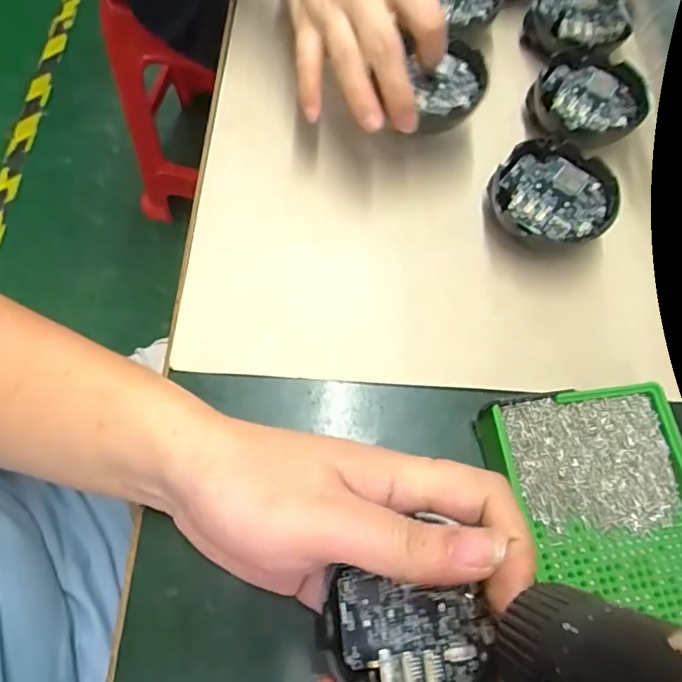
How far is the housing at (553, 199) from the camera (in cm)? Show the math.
Opposite edges: (486, 192), (620, 192)
Actual size ≈ 8.2 cm
Apparent size = 620 − 486 = 134 px
Focal length ≈ 530 px
Depth = focal length × actual size / apparent size = 530 × 8.2 / 134 = 32.4 cm
